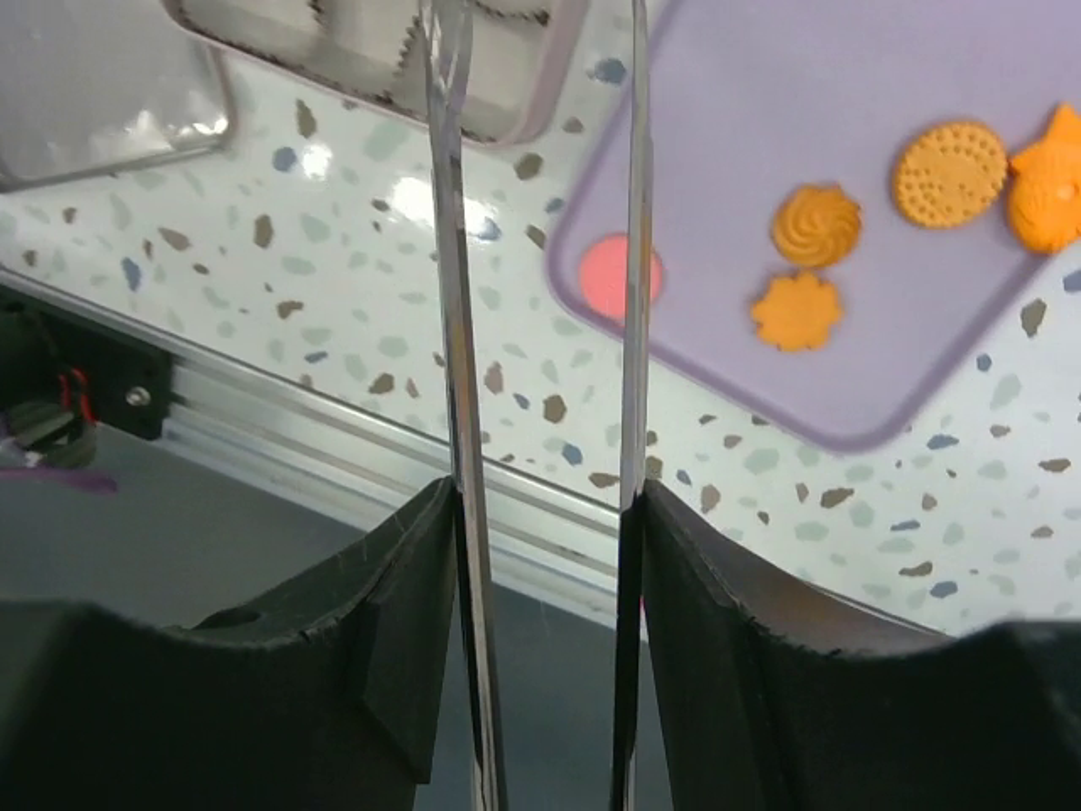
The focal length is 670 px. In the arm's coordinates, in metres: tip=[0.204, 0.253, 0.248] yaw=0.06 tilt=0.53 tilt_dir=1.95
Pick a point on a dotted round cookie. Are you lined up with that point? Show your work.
Dotted round cookie: pixel (951, 169)
Spot straight below the gripper: (630, 294)
Gap right in the picture: about 0.147 m
Gap up in the picture: about 0.065 m
Picture right, in the arm's axes = (cos(yaw), sin(yaw)) = (cos(0.06), sin(0.06)) = (0.998, 0.060)
Picture up, in the arm's axes = (-sin(yaw), cos(yaw)) = (-0.060, 0.998)
Move = gap right * picture right + gap up * picture up = 0.147 * (0.998, 0.060) + 0.065 * (-0.060, 0.998) = (0.143, 0.074) m
New position = tip + move = (0.204, 0.253) + (0.143, 0.074) = (0.347, 0.327) m
Length of the move = sqrt(0.143^2 + 0.074^2) = 0.161 m
Lined up (within 0.02 m)? 0.161 >= 0.02, so no
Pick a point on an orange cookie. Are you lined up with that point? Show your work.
Orange cookie: pixel (816, 223)
Spot straight below the gripper: (630, 294)
Gap right in the picture: about 0.090 m
Gap up in the picture: about 0.040 m
Picture right, in the arm's axes = (cos(yaw), sin(yaw)) = (cos(0.06), sin(0.06)) = (0.998, 0.060)
Picture up, in the arm's axes = (-sin(yaw), cos(yaw)) = (-0.060, 0.998)
Move = gap right * picture right + gap up * picture up = 0.090 * (0.998, 0.060) + 0.040 * (-0.060, 0.998) = (0.087, 0.045) m
New position = tip + move = (0.204, 0.253) + (0.087, 0.045) = (0.291, 0.298) m
Length of the move = sqrt(0.087^2 + 0.045^2) = 0.098 m
Lined up (within 0.02 m)? 0.098 >= 0.02, so no
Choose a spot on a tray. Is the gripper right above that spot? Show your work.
Tray: pixel (107, 92)
Spot straight below the gripper: (630, 294)
Gap right in the picture: about -0.300 m
Gap up in the picture: about 0.107 m
Picture right, in the arm's axes = (cos(yaw), sin(yaw)) = (cos(0.06), sin(0.06)) = (0.998, 0.060)
Picture up, in the arm's axes = (-sin(yaw), cos(yaw)) = (-0.060, 0.998)
Move = gap right * picture right + gap up * picture up = -0.300 * (0.998, 0.060) + 0.107 * (-0.060, 0.998) = (-0.306, 0.089) m
New position = tip + move = (0.204, 0.253) + (-0.306, 0.089) = (-0.102, 0.342) m
Length of the move = sqrt((-0.306)^2 + 0.089^2) = 0.319 m
Lined up (within 0.02 m)? 0.319 >= 0.02, so no
